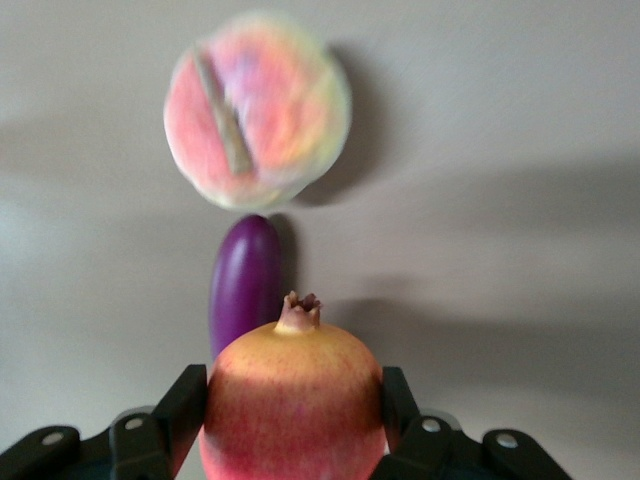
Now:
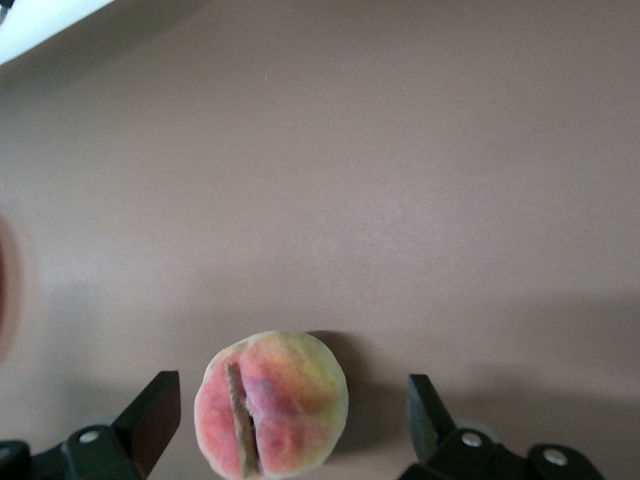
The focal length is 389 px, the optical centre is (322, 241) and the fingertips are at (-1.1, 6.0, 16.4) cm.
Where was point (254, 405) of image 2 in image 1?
[235, 92]
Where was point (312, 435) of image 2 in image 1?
[309, 115]
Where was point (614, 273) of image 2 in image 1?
out of view
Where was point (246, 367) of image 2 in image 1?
[220, 54]
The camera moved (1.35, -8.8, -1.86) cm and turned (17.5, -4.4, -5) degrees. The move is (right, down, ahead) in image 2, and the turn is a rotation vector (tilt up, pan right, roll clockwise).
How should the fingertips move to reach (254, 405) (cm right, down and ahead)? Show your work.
Match in image 1: (235, 92)
Lens distortion: small
Without the rotation = (235, 92) rotated by (-17.5, 4.4, 5) degrees = (278, 213)
Parallax in y = 213 - 405 = -192 px
Pixels from centre = 213 - 241 = -28 px
Depth = (focal length * move down - pixels from centre * move ahead) / parallax = (389 * (-8.8) - (-28) * (-1.86)) / (-192) = (-3423.2 - 52.08) / (-192) = -3475.28 / (-192) = 18.1 cm
Right of the camera = (x - centre x) * depth / focal length = (254 - 322) * 18.1 / 389 = -3.2 cm
Down from the camera = (y - centre y) * depth / focal length = (405 - 241) * 18.1 / 389 = 7.6 cm
From the fingertips = (right, down, depth) - fingertips = (-3.2, 7.6, 18.1) - (-1.1, 6.0, 16.4) = (-2.1, 1.6, 1.7) cm
Would closing now pinch that exact spot? no
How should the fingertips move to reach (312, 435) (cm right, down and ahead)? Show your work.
Match in image 1: (309, 115)
Lens distortion: small
Without the rotation = (309, 115) rotated by (-17.5, 4.4, 5) degrees = (344, 238)
Parallax in y = 238 - 435 = -197 px
Pixels from centre = 238 - 241 = -3 px
Depth = (focal length * move down - pixels from centre * move ahead) / parallax = (389 * (-8.8) - (-3) * (-1.86)) / (-197) = (-3423.2 - 5.58) / (-197) = -3428.78 / (-197) = 17.4 cm
Right of the camera = (x - centre x) * depth / focal length = (312 - 322) * 17.4 / 389 = -0.4 cm
Down from the camera = (y - centre y) * depth / focal length = (435 - 241) * 17.4 / 389 = 8.7 cm
From the fingertips = (right, down, depth) - fingertips = (-0.4, 8.7, 17.4) - (-1.1, 6.0, 16.4) = (0.7, 2.7, 1.0) cm
Would closing now pinch that exact spot? no
